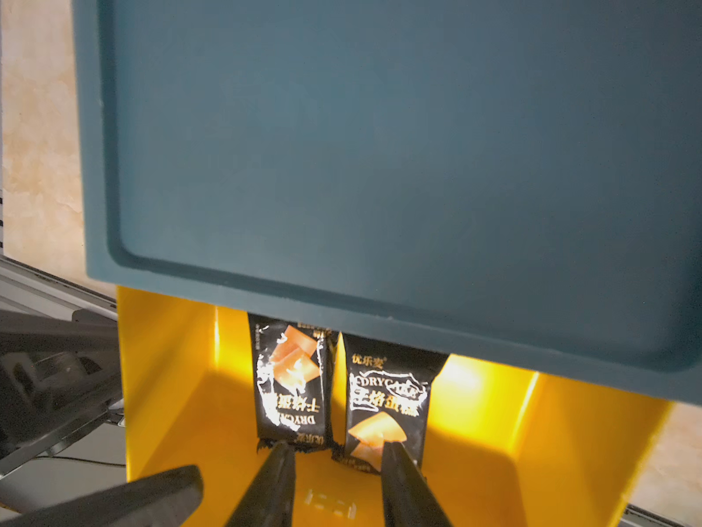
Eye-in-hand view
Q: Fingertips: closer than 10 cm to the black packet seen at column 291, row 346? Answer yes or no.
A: yes
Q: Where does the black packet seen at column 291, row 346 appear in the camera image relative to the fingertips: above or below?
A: above
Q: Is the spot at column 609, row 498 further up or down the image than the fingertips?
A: down
